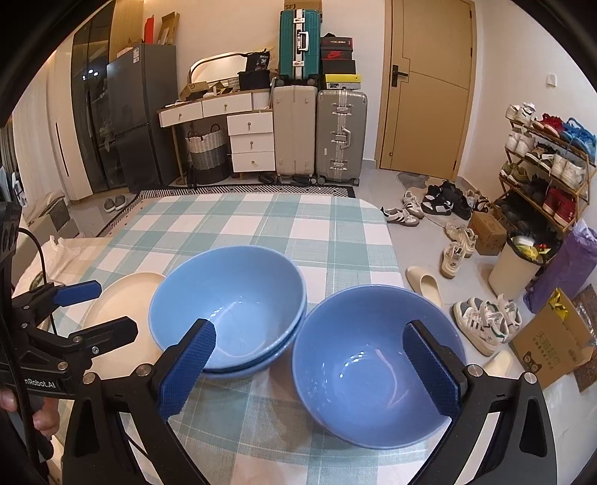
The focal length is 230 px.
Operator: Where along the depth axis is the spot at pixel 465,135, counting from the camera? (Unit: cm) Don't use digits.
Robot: One hundred eighty-one centimetres
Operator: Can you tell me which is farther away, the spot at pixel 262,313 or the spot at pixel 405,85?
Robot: The spot at pixel 405,85
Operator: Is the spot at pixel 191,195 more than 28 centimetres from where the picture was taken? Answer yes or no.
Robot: Yes
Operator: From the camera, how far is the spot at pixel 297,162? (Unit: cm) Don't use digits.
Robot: One hundred seventy-eight centimetres
